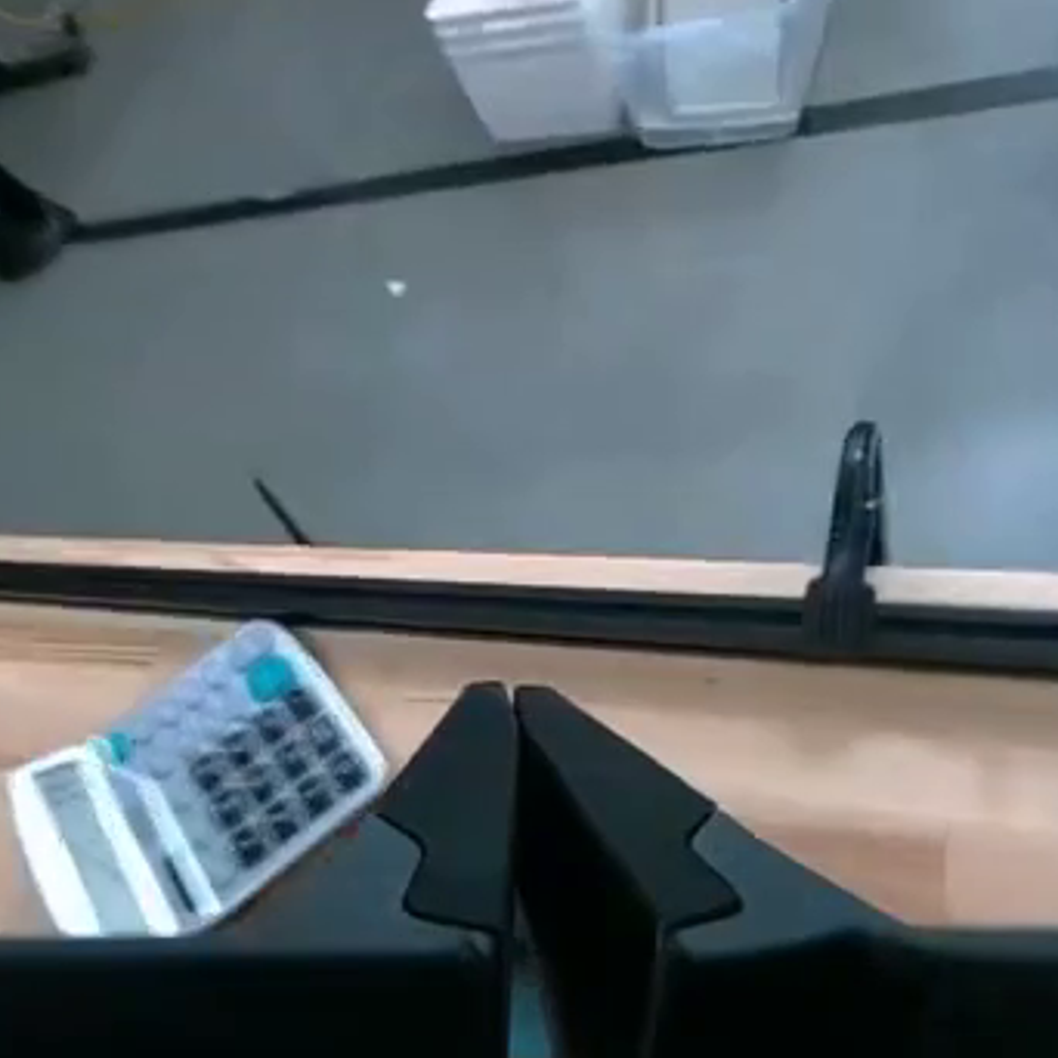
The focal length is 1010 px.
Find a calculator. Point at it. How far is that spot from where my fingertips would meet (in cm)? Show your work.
Where the fingertips would meet: pixel (524, 729), depth ≈ 10.9 cm
Calculator: pixel (171, 812), depth ≈ 44.7 cm
Ahead = object depth − fingertip depth = 44.7 − 10.9 = 33.8 cm
Right of the fingertips ≈ -12.4 cm
Down from the fingertips ≈ 9.5 cm
Straight-line distance = √(ahead² + right² + down²) = √(33.8² + (-12.4)² + 9.5²) = 37.2 cm
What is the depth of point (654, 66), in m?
1.758
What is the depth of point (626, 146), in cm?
191.5
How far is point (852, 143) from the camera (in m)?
1.691
